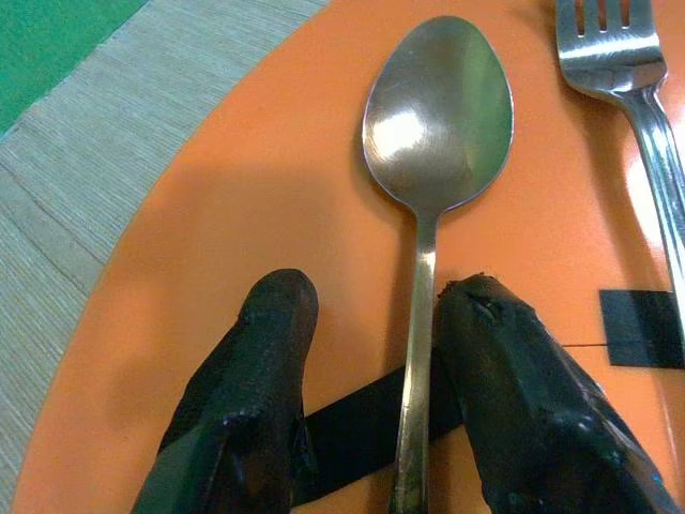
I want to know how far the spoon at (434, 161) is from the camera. 0.112 meters
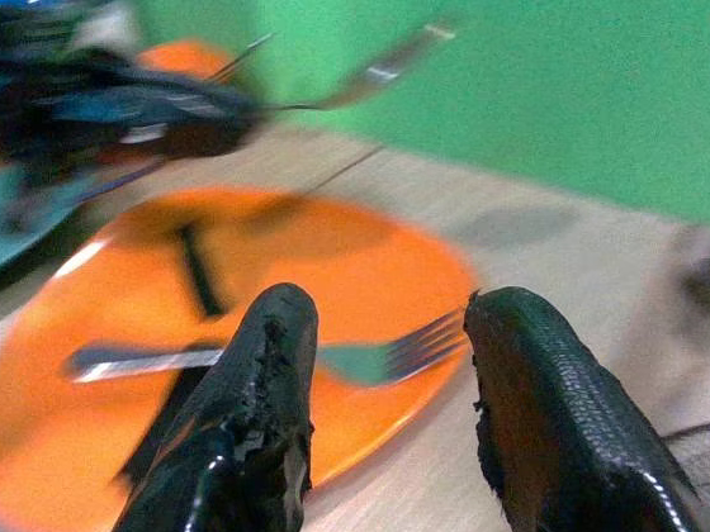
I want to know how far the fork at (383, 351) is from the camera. 0.238 meters
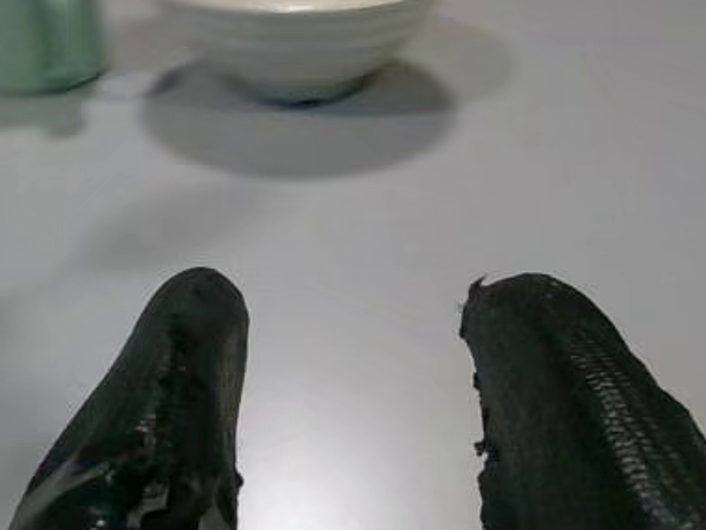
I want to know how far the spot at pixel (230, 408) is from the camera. 0.087 meters
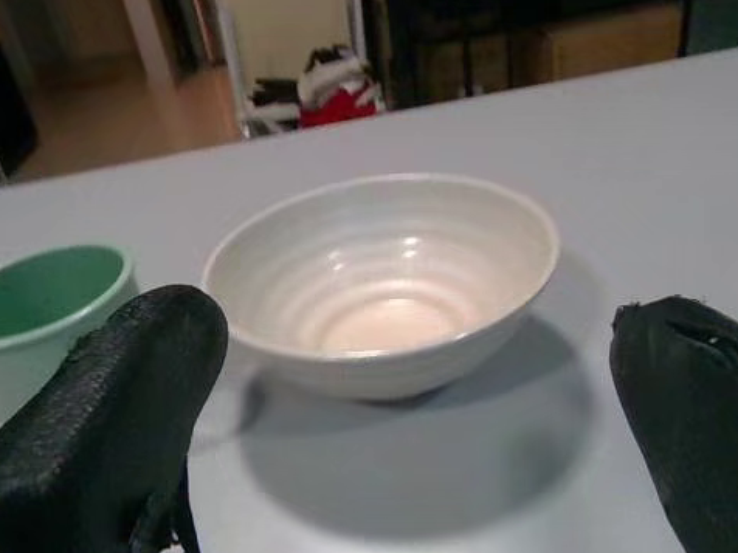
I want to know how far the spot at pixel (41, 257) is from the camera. 0.295 meters
